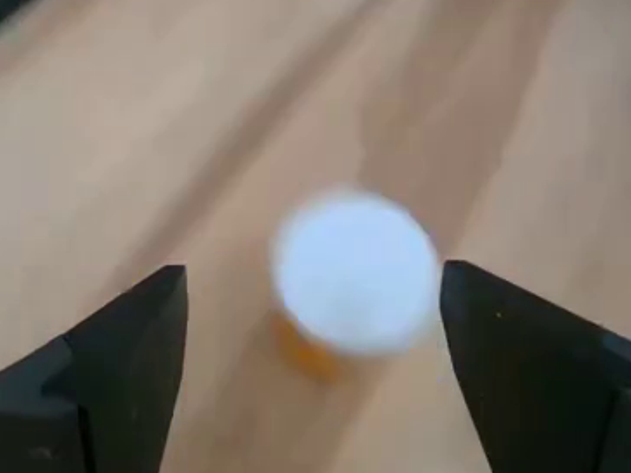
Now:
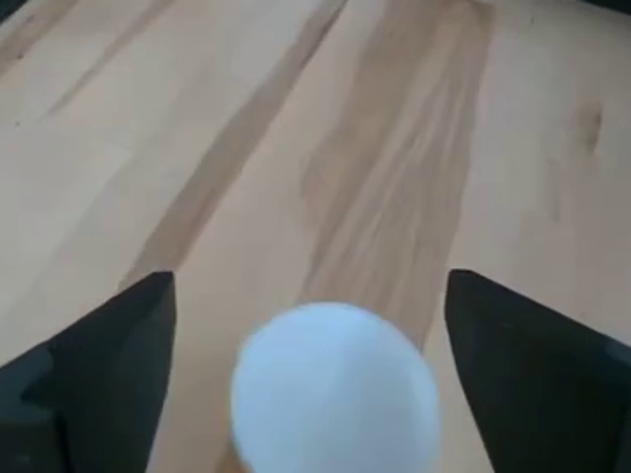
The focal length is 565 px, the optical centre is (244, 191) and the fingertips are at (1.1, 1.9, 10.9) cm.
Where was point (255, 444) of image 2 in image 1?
[289, 296]
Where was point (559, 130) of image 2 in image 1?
[618, 91]
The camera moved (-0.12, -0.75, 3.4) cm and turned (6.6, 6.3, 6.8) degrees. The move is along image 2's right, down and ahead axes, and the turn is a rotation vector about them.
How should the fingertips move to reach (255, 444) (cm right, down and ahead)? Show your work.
Same point in image 1: (289, 296)
Lens distortion: small
Without the rotation = (289, 296) rotated by (-6.6, -6.3, -6.8) degrees = (244, 362)
Shift in y = 362 - 444 = -82 px
Pixels from centre = 362 - 191 = 171 px
Depth = (focal length * move down - pixels from centre * move ahead) / shift = (565 * (-0.75) - 171 * 3.4) / (-82) = (-423.75 - 581.4) / (-82) = -1005.15 / (-82) = 12.3 cm
Right of the camera = (x - centre x) * depth / focal length = (255 - 244) * 12.3 / 565 = 0.2 cm
Down from the camera = (y - centre y) * depth / focal length = (444 - 191) * 12.3 / 565 = 5.5 cm
Offset = (right, down, depth) - fingertips = (0.2, 5.5, 12.3) - (1.1, 1.9, 10.9) = (-0.9, 3.6, 1.4) cm
Between the fingers? no
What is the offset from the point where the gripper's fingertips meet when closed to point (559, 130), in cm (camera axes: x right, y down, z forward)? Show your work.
Same point in image 1: (618, 91)
Lens distortion: small
Without the rotation = (618, 91) rotated by (-6.6, -6.3, -6.8) degrees = (520, 124)
Shift in x = 520 - 559 = -39 px
Pixels from centre = 520 - 244 = 276 px
Depth = (focal length * move right - pixels from centre * move ahead) / shift = (565 * (-0.12) - 276 * 3.4) / (-39) = (-67.8 - 938.4) / (-39) = -1006.2 / (-39) = 25.8 cm
Right of the camera = (x - centre x) * depth / focal length = (559 - 244) * 25.8 / 565 = 14.4 cm
Down from the camera = (y - centre y) * depth / focal length = (130 - 191) * 25.8 / 565 = -2.8 cm
Offset = (right, down, depth) - fingertips = (14.4, -2.8, 25.8) - (1.1, 1.9, 10.9) = (13.3, -4.7, 14.9) cm
Between the fingers? no
